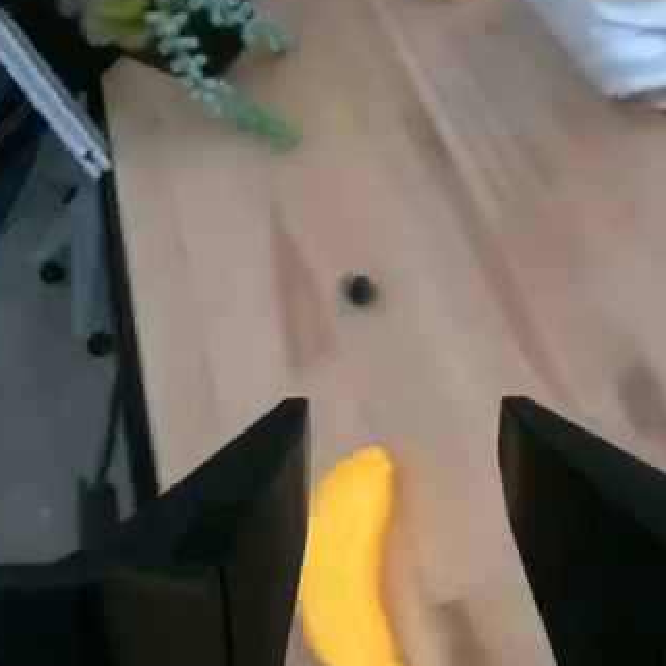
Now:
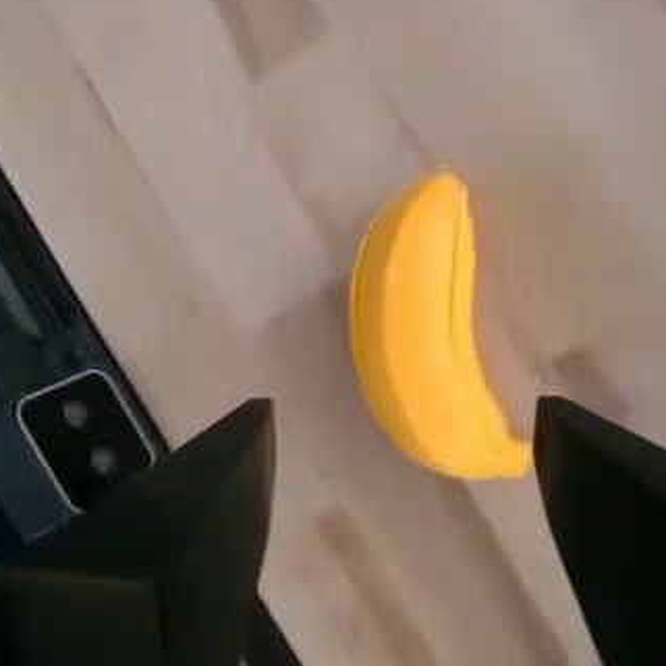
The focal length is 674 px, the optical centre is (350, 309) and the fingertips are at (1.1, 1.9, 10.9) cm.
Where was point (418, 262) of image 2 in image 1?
[350, 510]
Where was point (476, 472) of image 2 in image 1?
out of view
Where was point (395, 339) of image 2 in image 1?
[324, 566]
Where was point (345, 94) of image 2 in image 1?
[341, 393]
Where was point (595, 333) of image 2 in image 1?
[470, 586]
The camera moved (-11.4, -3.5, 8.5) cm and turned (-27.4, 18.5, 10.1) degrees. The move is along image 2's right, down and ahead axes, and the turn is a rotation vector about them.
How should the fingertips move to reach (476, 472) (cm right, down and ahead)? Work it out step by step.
In image 1: out of view, so can't triangulate
Depth by eye ≈ 20.2 cm
Right of the camera = (x − centre x) × depth / focal length = (476 − 350) × 20.2 / 674 = 3.8 cm
Down from the camera = (y − centre y) × depth / focal length = (472 − 309) × 20.2 / 674 = 4.9 cm
Offset = (right, down, depth) − fingertips = (3.8, 4.9, 20.2) − (1.1, 1.9, 10.9) = (2.7, 3.0, 9.3) cm
Between the fingers? no
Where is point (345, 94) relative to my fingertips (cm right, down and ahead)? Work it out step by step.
In image 1: (341, 393)
Lens distortion: small
With the camera's turn undone = (341, 393) rotated by (27.4, -18.5, -10.1) degrees = (90, 75)
Shift in x = 90 − 345 = -255 px
Pixels from centre = 90 − 350 = -260 px
Depth = (focal length × move right − pixels from centre × move ahead) / shift = (674 × (-11.4) − (-260) × 8.5) / (-255) = (-7683.6 − (-2210)) / (-255) = -5473.6 / (-255) = 21.5 cm
Right of the camera = (x − centre x) × depth / focal length = (345 − 350) × 21.5 / 674 = -0.2 cm
Down from the camera = (y − centre y) × depth / focal length = (94 − 309) × 21.5 / 674 = -6.9 cm
Offset = (right, down, depth) − fingertips = (-0.2, -6.9, 21.5) − (1.1, 1.9, 10.9) = (-1.3, -8.8, 10.6) cm
Between the fingers? no
